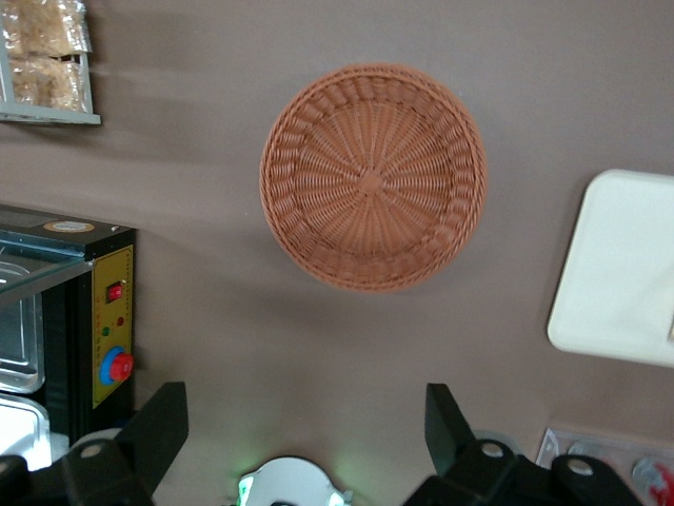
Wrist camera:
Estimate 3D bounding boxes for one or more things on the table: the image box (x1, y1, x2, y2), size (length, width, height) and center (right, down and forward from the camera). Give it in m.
- round wicker basket: [260, 63, 487, 292], [0.284, 0.281, 0.059], [0.046, -0.095, 0.555] m

